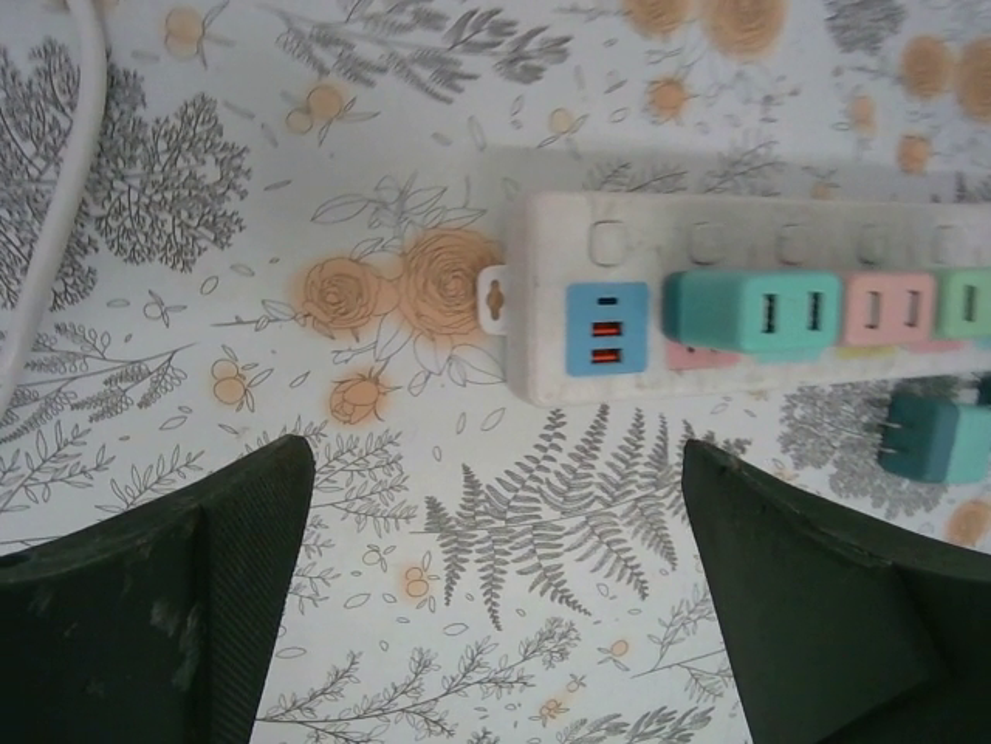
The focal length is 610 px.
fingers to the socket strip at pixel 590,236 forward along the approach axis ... 10 centimetres
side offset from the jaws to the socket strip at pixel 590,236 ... 3 centimetres to the right
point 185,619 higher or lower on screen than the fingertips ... lower
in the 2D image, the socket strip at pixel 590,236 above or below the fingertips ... above
